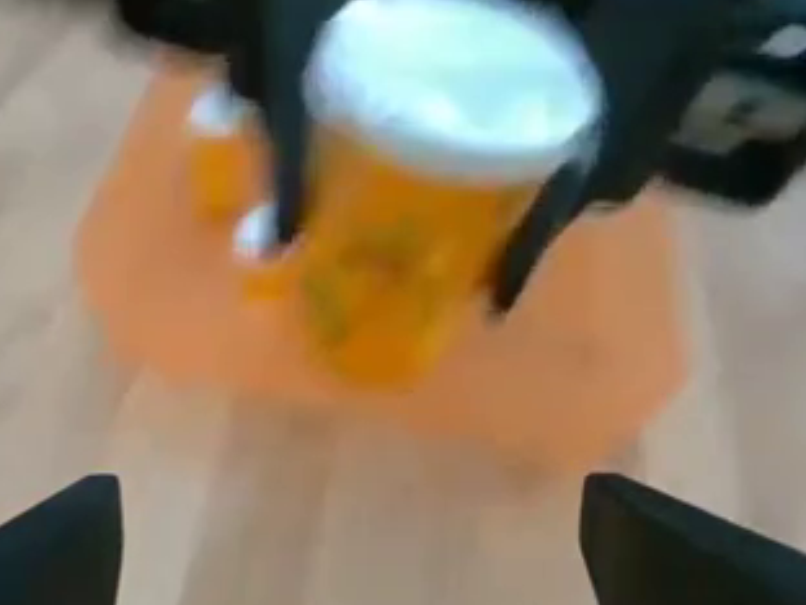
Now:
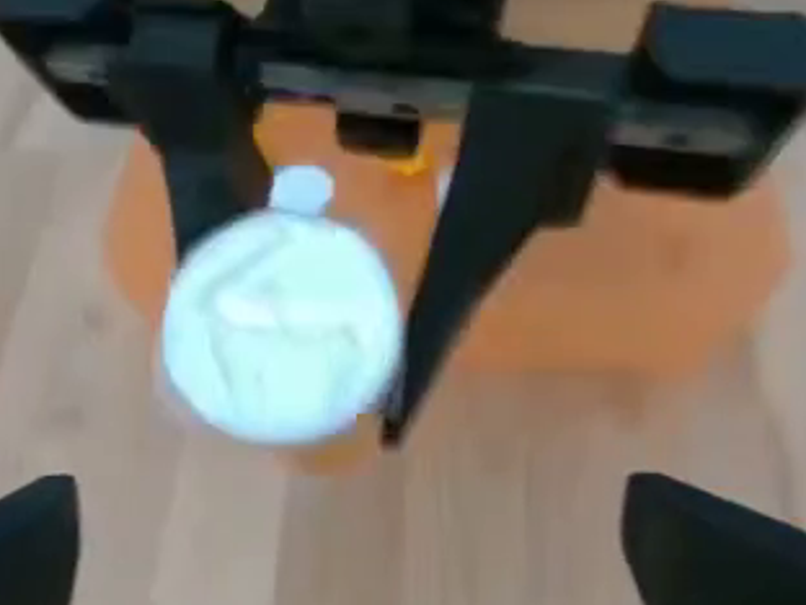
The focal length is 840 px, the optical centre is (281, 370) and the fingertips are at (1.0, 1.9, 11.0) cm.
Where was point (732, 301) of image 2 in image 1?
[629, 406]
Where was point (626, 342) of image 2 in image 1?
[532, 434]
